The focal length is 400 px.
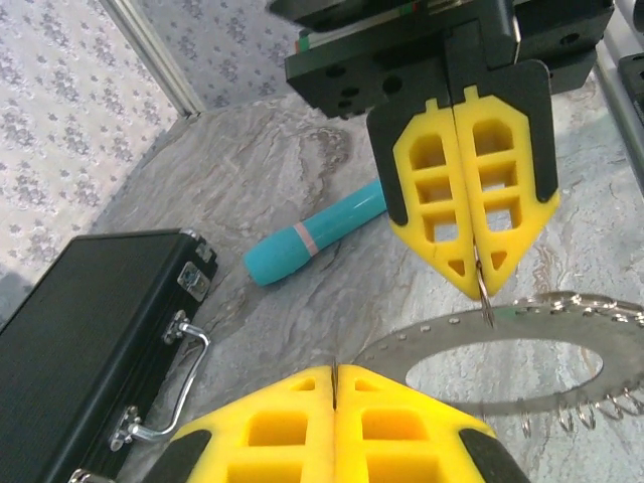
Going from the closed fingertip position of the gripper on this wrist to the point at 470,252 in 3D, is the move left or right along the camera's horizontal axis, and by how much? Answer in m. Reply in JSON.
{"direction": "right", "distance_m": 0.044}

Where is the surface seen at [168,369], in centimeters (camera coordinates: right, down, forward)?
(-15.6, 12.6, 38.8)

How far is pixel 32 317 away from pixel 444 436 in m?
0.489

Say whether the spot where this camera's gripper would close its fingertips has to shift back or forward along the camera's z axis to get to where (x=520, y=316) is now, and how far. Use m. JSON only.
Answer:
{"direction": "forward", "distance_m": 0.038}

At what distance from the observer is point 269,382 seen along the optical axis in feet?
1.097

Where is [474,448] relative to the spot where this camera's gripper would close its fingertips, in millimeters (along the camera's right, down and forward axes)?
(21, -4, -35)

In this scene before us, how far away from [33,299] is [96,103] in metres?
0.397

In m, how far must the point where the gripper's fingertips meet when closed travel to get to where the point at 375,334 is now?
0.249

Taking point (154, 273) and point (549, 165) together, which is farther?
point (154, 273)

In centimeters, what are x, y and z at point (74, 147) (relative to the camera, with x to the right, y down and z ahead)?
(-41.2, -15.5, 63.9)

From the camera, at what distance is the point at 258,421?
0.071 metres

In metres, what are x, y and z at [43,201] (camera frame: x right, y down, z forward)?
(-0.425, -0.061, 0.587)

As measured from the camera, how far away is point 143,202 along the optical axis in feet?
2.072

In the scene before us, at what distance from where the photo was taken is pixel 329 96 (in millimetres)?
140

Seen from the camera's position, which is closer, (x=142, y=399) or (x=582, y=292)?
(x=582, y=292)

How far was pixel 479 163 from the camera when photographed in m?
0.117

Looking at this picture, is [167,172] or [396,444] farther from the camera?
[167,172]

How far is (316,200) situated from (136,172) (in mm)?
418

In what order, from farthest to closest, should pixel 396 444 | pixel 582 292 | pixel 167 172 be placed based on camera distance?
pixel 167 172 > pixel 582 292 > pixel 396 444

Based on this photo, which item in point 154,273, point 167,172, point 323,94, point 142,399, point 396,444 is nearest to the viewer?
point 396,444

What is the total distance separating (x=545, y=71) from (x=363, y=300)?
275mm

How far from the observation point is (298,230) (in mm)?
393

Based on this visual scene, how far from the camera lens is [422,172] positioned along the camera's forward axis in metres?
0.122

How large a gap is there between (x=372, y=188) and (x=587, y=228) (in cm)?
19.4

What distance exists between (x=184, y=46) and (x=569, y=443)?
85.5 cm

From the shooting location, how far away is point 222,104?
0.865m

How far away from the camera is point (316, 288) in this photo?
0.391 metres
